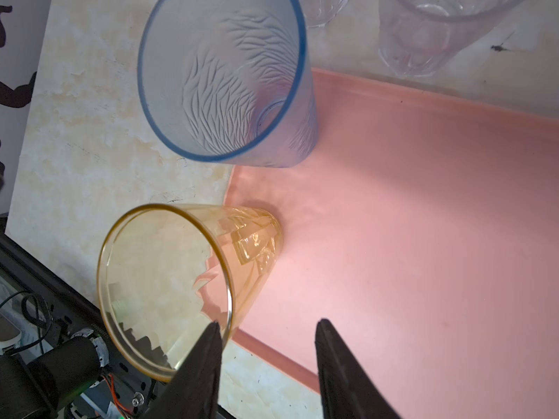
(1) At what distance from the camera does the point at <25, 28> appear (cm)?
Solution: 34.0
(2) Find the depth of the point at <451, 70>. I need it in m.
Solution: 0.196
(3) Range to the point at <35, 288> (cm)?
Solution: 34.9
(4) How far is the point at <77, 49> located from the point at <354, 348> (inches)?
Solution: 19.1
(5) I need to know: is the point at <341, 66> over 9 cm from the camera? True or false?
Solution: True.
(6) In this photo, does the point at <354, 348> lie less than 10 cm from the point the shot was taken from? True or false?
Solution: False.
